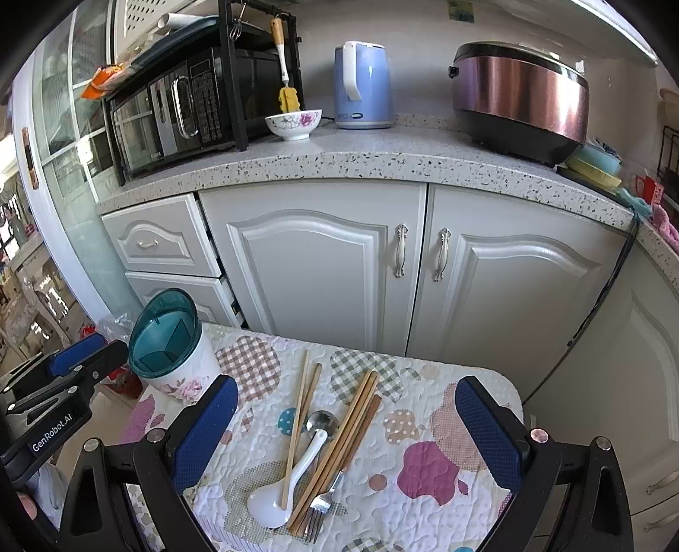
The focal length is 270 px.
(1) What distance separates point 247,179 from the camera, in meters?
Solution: 0.41 m
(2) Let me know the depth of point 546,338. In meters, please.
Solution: 0.47 m
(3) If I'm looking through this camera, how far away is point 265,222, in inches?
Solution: 19 in
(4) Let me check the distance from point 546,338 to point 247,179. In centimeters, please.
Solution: 71 cm
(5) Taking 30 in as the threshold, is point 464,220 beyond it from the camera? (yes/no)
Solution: no
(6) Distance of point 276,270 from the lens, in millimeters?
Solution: 559 mm
